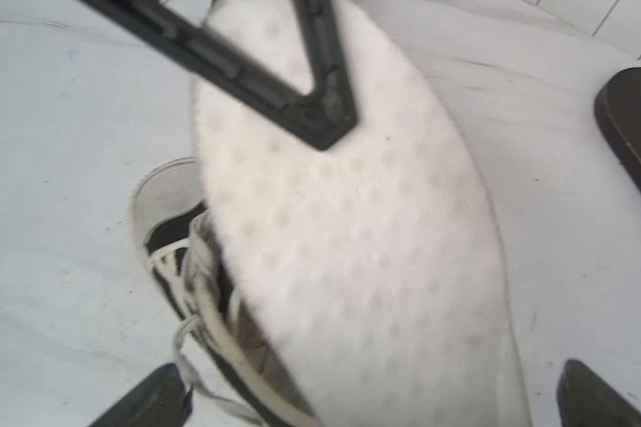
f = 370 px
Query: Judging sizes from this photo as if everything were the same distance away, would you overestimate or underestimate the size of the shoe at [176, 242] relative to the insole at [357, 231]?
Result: underestimate
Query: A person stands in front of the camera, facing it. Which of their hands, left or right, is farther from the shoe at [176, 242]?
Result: left
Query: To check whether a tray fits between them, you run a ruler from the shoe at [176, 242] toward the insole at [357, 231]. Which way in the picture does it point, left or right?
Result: right
